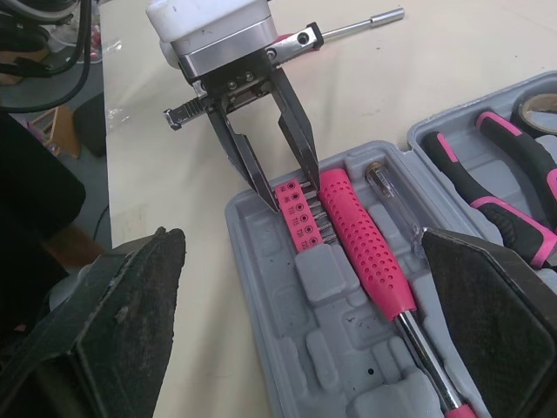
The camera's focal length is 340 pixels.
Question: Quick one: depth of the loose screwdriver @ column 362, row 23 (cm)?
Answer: approximately 34.4 centimetres

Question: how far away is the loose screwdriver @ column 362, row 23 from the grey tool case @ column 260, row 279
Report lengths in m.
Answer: approximately 0.290 metres

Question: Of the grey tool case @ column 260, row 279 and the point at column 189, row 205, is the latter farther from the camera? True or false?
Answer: true

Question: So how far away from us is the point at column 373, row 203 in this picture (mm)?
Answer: approximately 208 millimetres

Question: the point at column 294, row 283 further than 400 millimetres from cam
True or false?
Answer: false

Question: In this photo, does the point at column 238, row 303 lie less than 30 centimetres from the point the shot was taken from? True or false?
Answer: true

